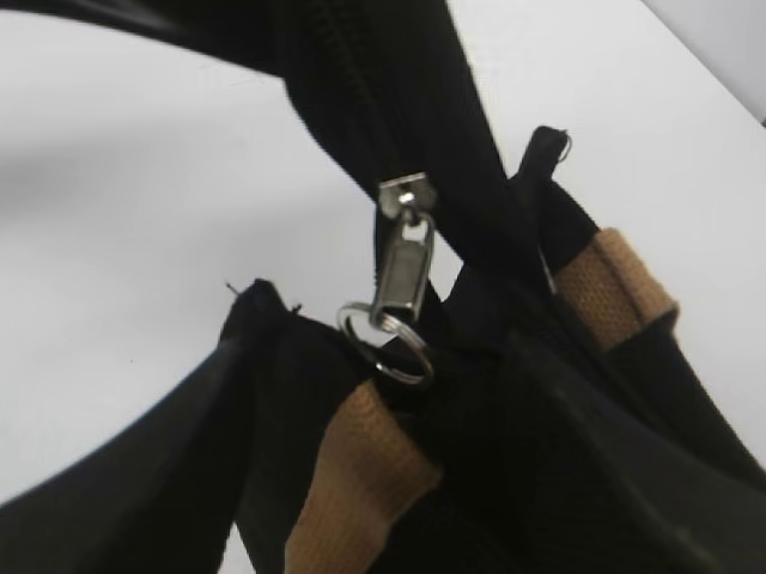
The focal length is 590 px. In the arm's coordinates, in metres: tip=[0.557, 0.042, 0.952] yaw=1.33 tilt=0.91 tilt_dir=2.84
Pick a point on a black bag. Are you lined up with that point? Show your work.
Black bag: at (533, 429)
Going straight down, the gripper lands at: (376, 400)
Offset right in the picture ≈ 0.024 m
Offset up in the picture ≈ -0.012 m
Picture right, in the arm's axes = (cos(yaw), sin(yaw)) = (cos(1.33), sin(1.33)) = (0.238, 0.971)
Picture up, in the arm's axes = (-sin(yaw), cos(yaw)) = (-0.971, 0.238)
Move = offset right × picture right + offset up × picture up = 0.024 × (0.238, 0.971) + (-0.012) × (-0.971, 0.238) = (0.017, 0.020) m
New position = tip + move = (0.557, 0.042) + (0.017, 0.020) = (0.574, 0.062) m
Distance to move = √(0.017² + 0.020²) = 0.026 m
Lined up (within 0.02 m)? 0.026 ≥ 0.02, so no
